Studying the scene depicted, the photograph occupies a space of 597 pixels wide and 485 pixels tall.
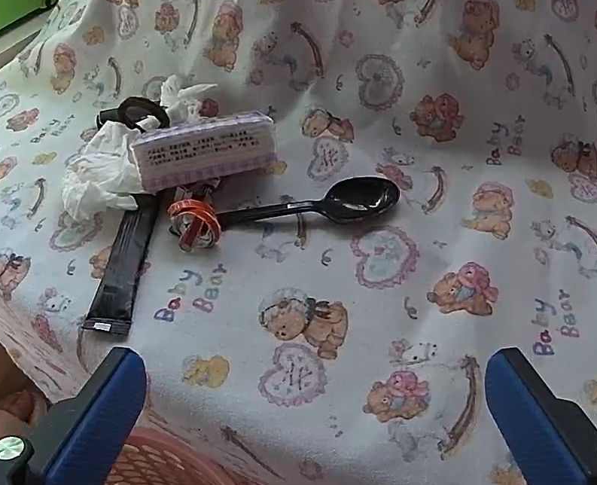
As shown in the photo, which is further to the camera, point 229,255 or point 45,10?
point 45,10

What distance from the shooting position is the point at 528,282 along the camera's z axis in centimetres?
20.0

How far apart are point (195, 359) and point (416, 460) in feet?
0.312

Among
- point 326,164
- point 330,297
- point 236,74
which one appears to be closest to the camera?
point 330,297

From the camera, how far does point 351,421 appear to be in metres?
0.162

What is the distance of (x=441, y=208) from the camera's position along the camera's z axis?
239 millimetres

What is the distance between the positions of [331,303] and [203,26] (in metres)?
0.215

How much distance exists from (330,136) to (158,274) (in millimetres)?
124

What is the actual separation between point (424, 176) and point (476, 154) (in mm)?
43

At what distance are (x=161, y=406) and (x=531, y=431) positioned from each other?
5.74 inches

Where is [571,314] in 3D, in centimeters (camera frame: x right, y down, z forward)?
(12.6, 3.5, 18.6)

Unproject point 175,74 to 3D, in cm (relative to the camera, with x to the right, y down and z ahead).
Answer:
(-9.1, -12.2, 31.7)

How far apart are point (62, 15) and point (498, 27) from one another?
418 millimetres

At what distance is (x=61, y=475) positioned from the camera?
0.218ft

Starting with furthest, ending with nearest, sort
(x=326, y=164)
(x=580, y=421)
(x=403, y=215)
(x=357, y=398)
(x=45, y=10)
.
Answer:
(x=45, y=10)
(x=326, y=164)
(x=403, y=215)
(x=357, y=398)
(x=580, y=421)

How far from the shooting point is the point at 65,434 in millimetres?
75

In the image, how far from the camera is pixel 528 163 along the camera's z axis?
0.262 m

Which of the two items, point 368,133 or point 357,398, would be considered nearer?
point 357,398

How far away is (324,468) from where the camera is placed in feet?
0.502

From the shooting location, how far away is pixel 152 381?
0.178 meters

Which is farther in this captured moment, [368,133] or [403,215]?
[368,133]

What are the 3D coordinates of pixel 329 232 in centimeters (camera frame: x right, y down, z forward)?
(1.5, -0.5, 23.0)

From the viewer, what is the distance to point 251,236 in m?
0.231
